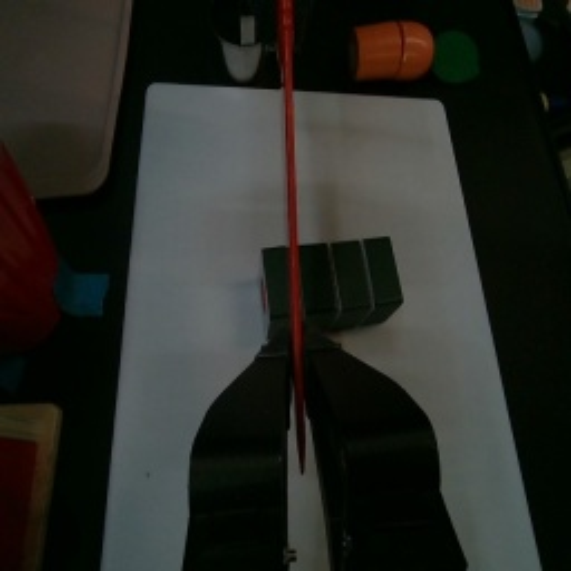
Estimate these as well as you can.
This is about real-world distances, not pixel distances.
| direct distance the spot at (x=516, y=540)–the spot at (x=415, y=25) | 0.306 m |
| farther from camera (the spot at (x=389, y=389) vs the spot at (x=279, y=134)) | the spot at (x=279, y=134) |
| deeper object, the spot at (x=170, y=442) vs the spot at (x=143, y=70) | the spot at (x=143, y=70) |
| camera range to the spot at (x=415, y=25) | 0.298 m |
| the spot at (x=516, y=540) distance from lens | 0.215 m |
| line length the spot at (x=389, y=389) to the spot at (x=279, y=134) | 0.235 m |
